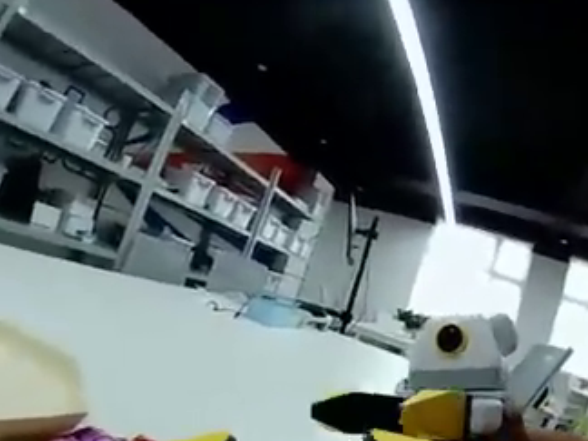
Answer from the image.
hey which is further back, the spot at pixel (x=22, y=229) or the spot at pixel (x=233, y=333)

The spot at pixel (x=22, y=229)

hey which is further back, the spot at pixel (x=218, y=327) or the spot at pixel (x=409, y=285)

The spot at pixel (x=409, y=285)

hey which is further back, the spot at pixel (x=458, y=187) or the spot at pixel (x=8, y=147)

The spot at pixel (x=458, y=187)

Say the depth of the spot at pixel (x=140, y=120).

About 3.11 meters

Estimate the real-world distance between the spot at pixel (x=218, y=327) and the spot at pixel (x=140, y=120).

About 2.67 meters

